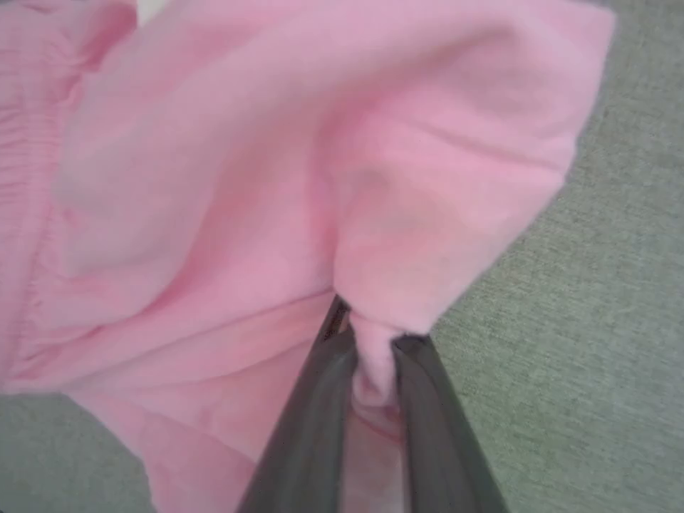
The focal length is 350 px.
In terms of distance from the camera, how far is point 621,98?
99mm

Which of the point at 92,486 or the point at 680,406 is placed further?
the point at 92,486

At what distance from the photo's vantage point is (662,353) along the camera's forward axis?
0.314 feet

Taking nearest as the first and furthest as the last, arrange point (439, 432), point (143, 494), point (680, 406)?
point (439, 432) < point (680, 406) < point (143, 494)

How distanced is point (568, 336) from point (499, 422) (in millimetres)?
33

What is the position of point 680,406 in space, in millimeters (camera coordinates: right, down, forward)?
(98, 44, 95)

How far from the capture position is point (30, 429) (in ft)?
0.433

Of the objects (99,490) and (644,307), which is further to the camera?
(99,490)

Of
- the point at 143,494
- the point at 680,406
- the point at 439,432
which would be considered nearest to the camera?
the point at 439,432

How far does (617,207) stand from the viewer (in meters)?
0.098

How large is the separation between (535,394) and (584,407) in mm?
14

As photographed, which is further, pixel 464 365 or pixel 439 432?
pixel 464 365

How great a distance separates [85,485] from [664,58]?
24.0cm

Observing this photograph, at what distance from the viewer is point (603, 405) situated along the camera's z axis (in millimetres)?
99

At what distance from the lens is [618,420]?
98 millimetres

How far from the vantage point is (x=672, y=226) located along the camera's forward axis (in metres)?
0.096

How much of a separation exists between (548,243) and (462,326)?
3.6cm

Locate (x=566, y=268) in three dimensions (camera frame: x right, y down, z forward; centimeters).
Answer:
(6.6, 0.3, 10.0)

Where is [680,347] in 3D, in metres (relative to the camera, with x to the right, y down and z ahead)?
(0.098, 0.026, 0.095)

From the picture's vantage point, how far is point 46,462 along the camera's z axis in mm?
131

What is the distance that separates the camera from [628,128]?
98 millimetres

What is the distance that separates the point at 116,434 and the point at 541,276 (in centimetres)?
14.8
